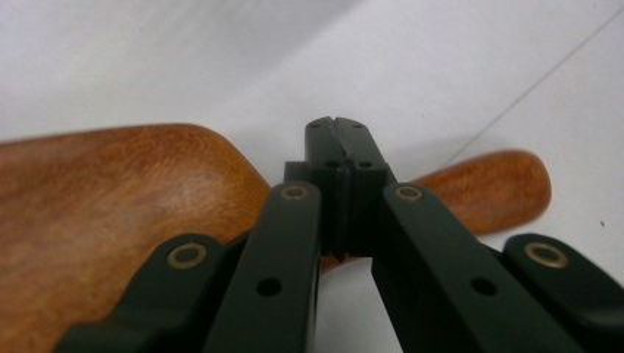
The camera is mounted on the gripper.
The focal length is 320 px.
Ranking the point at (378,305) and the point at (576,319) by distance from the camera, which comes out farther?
The point at (378,305), it's more distant.

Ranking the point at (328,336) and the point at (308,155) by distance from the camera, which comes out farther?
The point at (328,336), it's more distant.

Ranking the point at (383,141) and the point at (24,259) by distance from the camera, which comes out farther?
The point at (383,141), it's more distant.

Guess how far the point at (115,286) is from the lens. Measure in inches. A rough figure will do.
Estimated at 3 inches.

